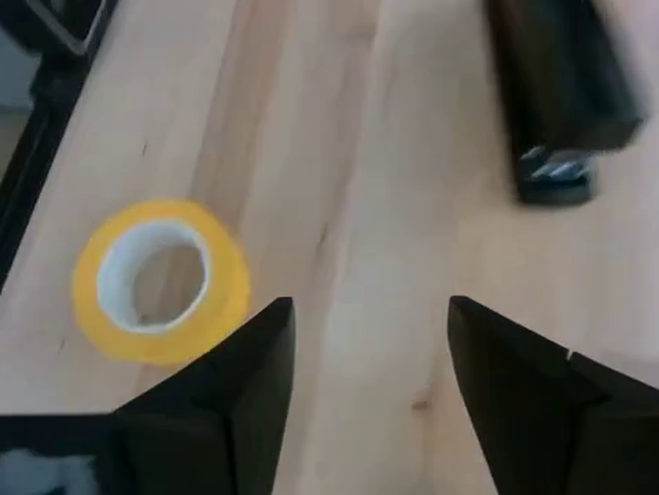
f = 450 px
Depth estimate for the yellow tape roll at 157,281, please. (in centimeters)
19.1 cm or so.
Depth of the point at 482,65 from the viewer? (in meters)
Around 0.214 m.
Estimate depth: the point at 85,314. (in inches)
I'd estimate 6.5 in.
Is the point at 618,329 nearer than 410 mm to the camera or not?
Yep
